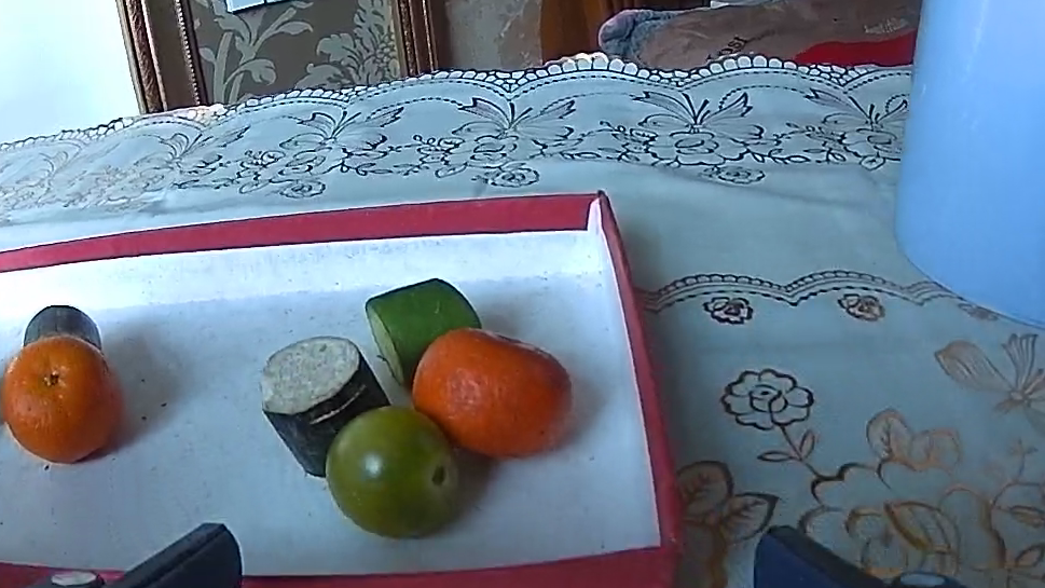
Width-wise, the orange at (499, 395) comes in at 3.1 centimetres.
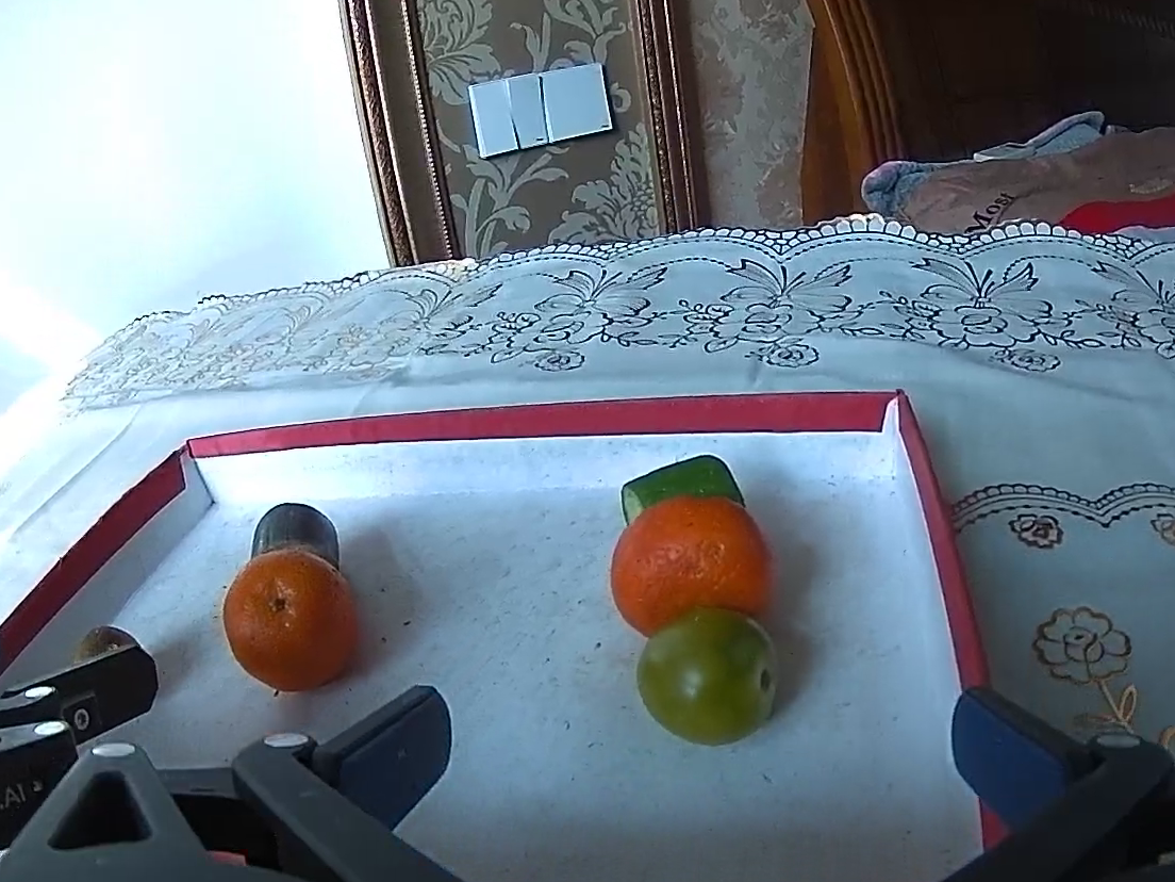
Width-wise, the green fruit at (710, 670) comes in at 3.4 centimetres.
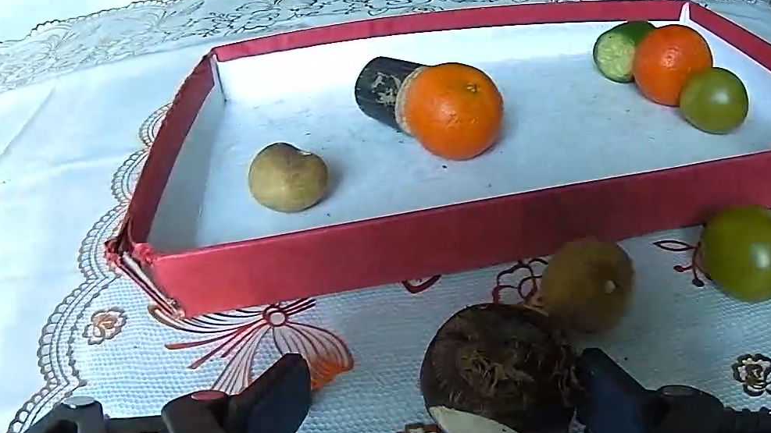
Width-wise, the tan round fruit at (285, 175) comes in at 3.2 centimetres.
